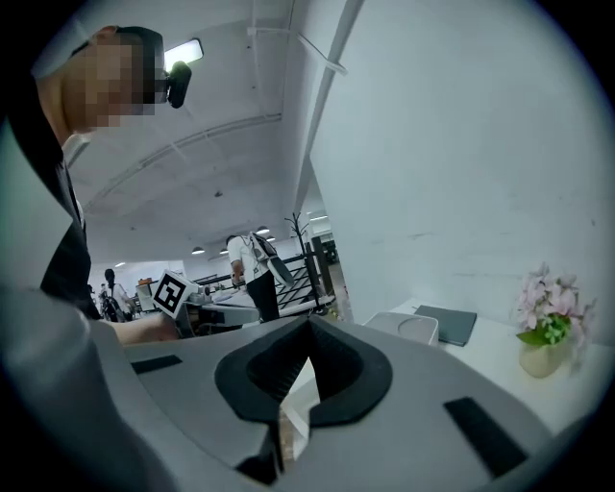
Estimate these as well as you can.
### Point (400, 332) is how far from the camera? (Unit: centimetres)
about 31.2cm

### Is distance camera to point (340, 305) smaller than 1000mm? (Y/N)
N

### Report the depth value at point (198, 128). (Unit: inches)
about 64.1in

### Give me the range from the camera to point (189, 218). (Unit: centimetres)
about 456.1cm

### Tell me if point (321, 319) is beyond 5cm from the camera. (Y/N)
Y

